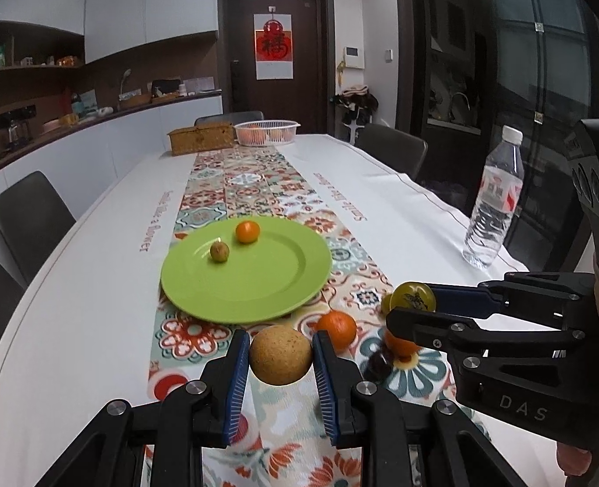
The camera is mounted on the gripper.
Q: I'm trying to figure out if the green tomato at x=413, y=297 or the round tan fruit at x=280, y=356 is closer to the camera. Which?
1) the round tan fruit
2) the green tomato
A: 1
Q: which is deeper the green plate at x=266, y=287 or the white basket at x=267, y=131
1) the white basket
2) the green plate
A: 1
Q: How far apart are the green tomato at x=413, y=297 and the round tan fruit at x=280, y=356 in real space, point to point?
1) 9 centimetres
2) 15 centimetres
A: 1
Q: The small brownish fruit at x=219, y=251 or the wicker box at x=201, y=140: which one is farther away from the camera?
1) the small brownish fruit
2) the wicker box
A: 2
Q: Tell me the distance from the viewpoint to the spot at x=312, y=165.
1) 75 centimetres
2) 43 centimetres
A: 1
